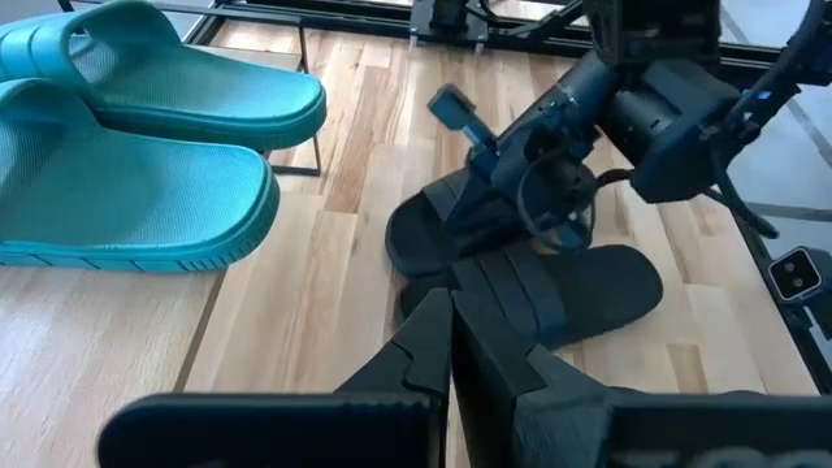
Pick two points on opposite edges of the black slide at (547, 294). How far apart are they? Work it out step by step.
Physical size ≈ 24.0 cm
Opposite edges: (404, 289), (659, 299)
Apparent size = √((659 − 404)² + (299 − 289)²) = 255 px
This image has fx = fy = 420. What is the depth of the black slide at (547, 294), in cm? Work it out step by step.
Distance from the camera = focal length × physical size / apparent size = 420 × 24.0 / 255 = 39.5 cm
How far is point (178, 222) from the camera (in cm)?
21.1
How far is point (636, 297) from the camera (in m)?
0.39
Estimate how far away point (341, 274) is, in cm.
40.8
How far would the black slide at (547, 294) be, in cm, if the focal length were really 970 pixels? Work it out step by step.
Distance from the camera = focal length × physical size / apparent size = 970 × 24.0 / 255 = 91.3 cm
